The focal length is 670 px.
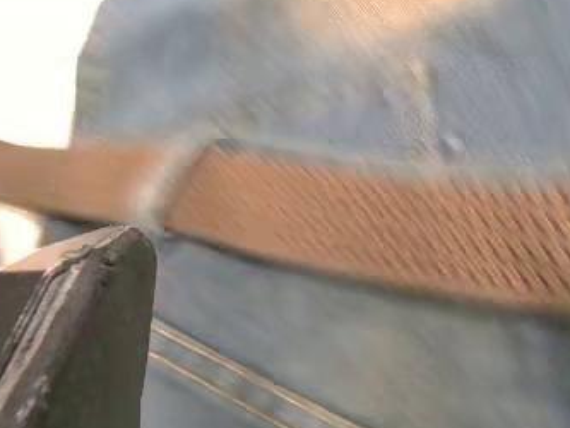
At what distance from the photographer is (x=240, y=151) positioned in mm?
225

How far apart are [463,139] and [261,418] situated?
0.095 m

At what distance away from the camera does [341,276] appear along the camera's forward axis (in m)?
0.184

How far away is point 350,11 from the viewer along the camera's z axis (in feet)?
0.774

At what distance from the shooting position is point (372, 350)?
17.3cm

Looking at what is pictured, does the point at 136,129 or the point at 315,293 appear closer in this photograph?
the point at 315,293

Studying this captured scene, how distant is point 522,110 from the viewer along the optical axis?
183 mm

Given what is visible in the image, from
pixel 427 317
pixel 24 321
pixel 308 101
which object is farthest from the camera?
pixel 308 101

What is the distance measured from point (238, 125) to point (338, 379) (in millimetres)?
97

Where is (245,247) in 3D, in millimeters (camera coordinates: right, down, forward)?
(-12, 10, 205)

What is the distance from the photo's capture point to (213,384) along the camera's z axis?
0.637 feet

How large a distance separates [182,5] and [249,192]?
10.9 cm

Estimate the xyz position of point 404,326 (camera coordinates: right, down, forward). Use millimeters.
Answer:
(30, 28, 169)

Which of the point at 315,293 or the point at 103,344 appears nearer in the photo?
the point at 103,344

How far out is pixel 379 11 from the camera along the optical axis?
0.753 ft

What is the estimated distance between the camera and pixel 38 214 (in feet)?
0.859

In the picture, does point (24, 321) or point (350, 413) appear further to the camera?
point (350, 413)

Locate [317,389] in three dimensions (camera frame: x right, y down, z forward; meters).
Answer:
(0.008, 0.046, 0.178)

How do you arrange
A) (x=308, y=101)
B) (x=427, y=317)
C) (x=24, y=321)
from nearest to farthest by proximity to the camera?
(x=24, y=321) → (x=427, y=317) → (x=308, y=101)

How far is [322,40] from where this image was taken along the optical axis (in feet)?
0.772

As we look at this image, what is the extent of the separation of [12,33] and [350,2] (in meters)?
0.187

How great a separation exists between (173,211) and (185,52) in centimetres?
7.5
